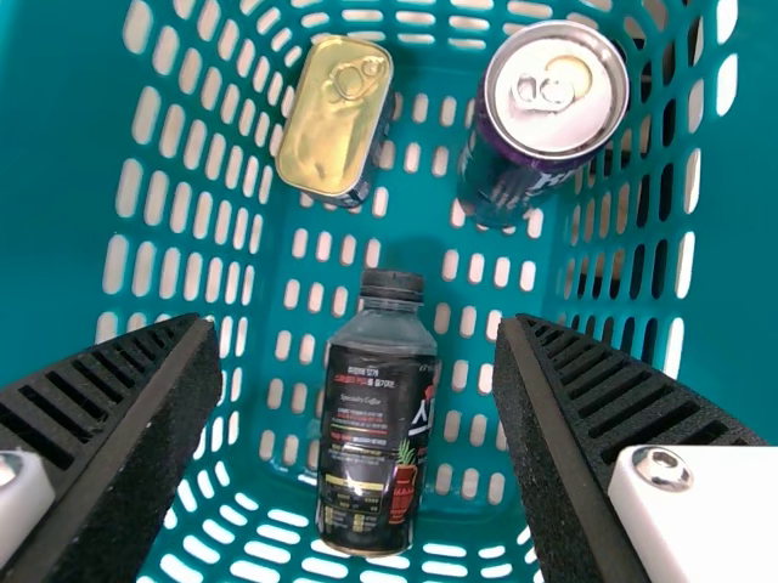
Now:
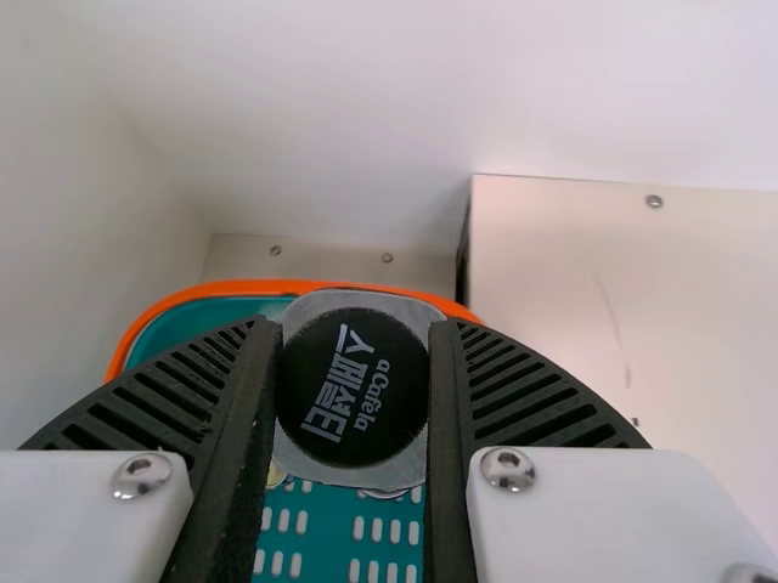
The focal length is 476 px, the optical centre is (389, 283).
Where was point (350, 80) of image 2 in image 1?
out of view
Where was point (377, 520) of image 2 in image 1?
[477, 256]
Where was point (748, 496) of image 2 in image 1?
out of view
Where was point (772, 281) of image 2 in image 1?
out of view
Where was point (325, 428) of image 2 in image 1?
moved
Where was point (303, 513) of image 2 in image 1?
[374, 243]
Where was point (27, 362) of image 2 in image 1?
out of view
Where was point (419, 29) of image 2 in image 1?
out of view
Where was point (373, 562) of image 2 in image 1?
[469, 308]
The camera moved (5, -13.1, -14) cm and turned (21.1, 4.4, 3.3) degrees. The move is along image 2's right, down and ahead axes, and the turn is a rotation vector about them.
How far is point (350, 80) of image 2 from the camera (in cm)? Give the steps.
Match in image 1: out of view, so can't triangulate
Depth by eye ≈ 36.5 cm
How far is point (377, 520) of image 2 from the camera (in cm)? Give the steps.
Match in image 1: (477, 256)
Lens distortion: small
With the camera's turn undone = (477, 256) rotated by (-21.1, -4.4, -3.3) degrees = (446, 431)
Shift in y = 431 - 520 = -89 px
Pixels from centre = 431 - 283 = 148 px
Depth = (focal length * move down - pixels from centre * move ahead) / shift = (476 * (-13.1) - 148 * (-14)) / (-89) = (-6235.6 - (-2072)) / (-89) = -4163.6 / (-89) = 46.8 cm
